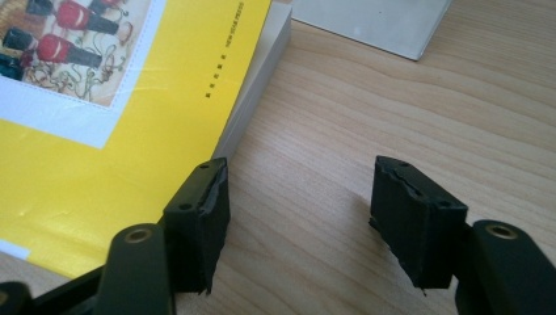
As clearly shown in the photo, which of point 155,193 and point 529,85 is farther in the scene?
point 529,85

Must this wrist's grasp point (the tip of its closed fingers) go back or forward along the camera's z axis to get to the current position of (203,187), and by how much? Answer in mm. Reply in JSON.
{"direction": "back", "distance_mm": 40}

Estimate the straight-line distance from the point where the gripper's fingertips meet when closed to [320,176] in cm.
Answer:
0.9

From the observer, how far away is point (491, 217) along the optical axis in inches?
4.15

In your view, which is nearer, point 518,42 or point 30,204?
point 30,204

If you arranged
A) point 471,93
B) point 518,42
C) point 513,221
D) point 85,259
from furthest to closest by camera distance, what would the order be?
point 518,42 > point 471,93 > point 513,221 > point 85,259

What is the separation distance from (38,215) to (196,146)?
0.177ft

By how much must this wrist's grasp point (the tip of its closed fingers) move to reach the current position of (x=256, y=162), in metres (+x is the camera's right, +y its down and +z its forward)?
(-0.018, -0.005, 0.006)

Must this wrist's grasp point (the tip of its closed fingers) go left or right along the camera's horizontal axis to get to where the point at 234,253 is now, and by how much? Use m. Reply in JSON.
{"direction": "left", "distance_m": 0.024}

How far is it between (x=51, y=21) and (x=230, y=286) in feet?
0.428

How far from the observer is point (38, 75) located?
112 mm

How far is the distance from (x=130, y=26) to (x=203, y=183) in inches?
3.33

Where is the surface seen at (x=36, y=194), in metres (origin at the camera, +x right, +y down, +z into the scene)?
(-0.080, 0.012, 0.093)

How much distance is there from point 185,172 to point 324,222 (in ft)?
0.172

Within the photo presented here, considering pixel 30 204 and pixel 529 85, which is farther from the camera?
pixel 529 85

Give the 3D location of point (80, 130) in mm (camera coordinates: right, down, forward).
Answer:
(-71, -10, 102)

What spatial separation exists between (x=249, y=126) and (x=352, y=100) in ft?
0.165

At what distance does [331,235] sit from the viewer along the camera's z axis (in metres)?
0.102

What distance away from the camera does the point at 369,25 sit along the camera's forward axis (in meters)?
0.164

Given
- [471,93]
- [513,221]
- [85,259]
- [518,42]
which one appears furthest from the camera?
[518,42]

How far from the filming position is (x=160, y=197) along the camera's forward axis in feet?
0.301

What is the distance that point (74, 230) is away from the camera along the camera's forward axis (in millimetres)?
89

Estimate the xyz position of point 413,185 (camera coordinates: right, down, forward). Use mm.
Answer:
(33, 7, 69)

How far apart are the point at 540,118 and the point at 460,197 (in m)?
0.063

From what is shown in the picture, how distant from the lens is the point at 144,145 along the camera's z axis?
0.099 m

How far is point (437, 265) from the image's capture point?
0.061 meters

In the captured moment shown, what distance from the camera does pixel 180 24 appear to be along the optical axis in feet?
0.376
